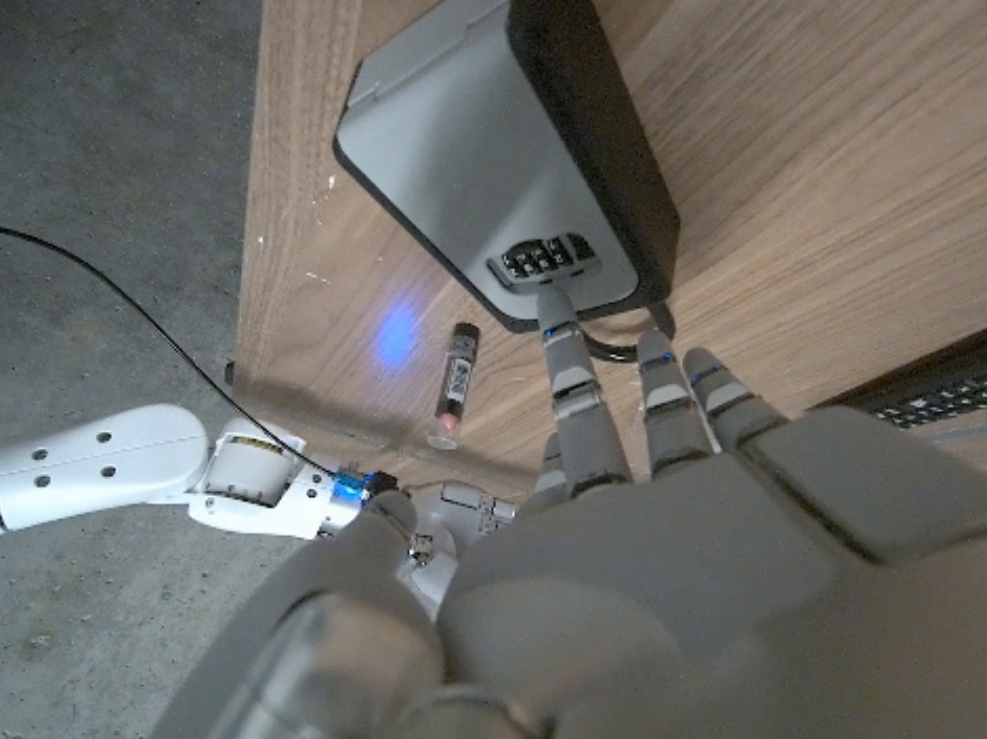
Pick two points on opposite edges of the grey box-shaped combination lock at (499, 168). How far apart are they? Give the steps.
Physical size ~ 9.4 cm
Edge pixels: (391, 212), (635, 114)
Size in the image = sqrt((635 - 391)**2 + (212 - 114)**2) = 263 px
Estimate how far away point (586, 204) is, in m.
0.158
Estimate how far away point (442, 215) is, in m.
0.176
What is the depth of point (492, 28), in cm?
12.1
